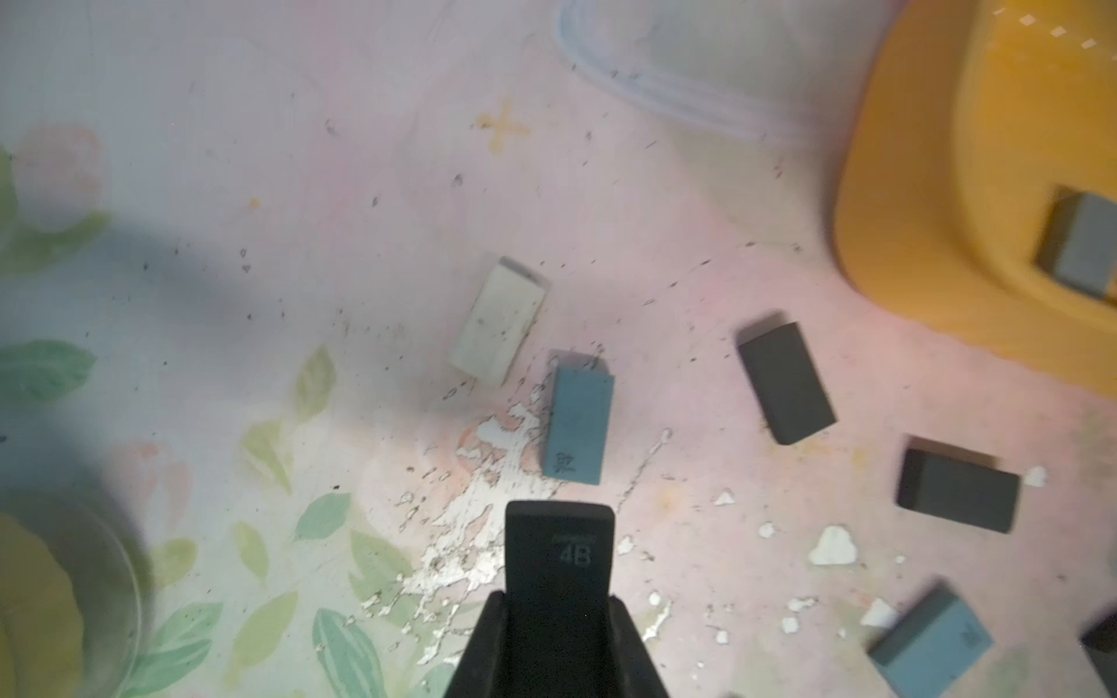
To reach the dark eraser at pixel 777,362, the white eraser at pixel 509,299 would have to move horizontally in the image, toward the right.
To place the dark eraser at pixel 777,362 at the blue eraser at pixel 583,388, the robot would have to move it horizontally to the left in the image.
